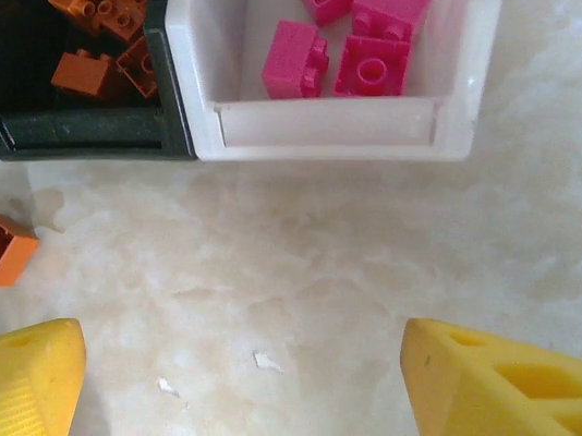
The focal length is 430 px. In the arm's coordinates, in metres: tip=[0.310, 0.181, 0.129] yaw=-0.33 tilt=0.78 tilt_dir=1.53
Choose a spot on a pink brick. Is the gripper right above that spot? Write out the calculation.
Pink brick: pixel (389, 5)
Going straight down, the gripper lands at: (310, 321)
Offset right in the image ~ 0.048 m
Offset up in the image ~ 0.140 m
Image right, in the arm's axes = (cos(yaw), sin(yaw)) = (cos(-0.33), sin(-0.33)) = (0.946, -0.324)
Image up, in the arm's axes = (-sin(yaw), cos(yaw)) = (0.324, 0.946)
Move = offset right * image right + offset up * image up = 0.048 * (0.946, -0.324) + 0.140 * (0.324, 0.946) = (0.091, 0.117) m
Goal = tip + move = (0.310, 0.181) + (0.091, 0.117) = (0.401, 0.298) m
Length of the move = sqrt(0.091**2 + 0.117**2) = 0.148 m
Lined up (within 0.02 m)? 0.148 >= 0.02, so no
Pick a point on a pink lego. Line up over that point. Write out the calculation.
Pink lego: pixel (295, 68)
Going straight down, the gripper lands at: (310, 321)
Offset right in the image ~ 0.003 m
Offset up in the image ~ 0.114 m
Image right, in the arm's axes = (cos(yaw), sin(yaw)) = (cos(-0.33), sin(-0.33)) = (0.946, -0.324)
Image up, in the arm's axes = (-sin(yaw), cos(yaw)) = (0.324, 0.946)
Move = offset right * image right + offset up * image up = 0.003 * (0.946, -0.324) + 0.114 * (0.324, 0.946) = (0.040, 0.107) m
Goal = tip + move = (0.310, 0.181) + (0.040, 0.107) = (0.350, 0.288) m
Length of the move = sqrt(0.040**2 + 0.107**2) = 0.114 m
Lined up before the move (within 0.02 m)? 0.114 >= 0.02, so no
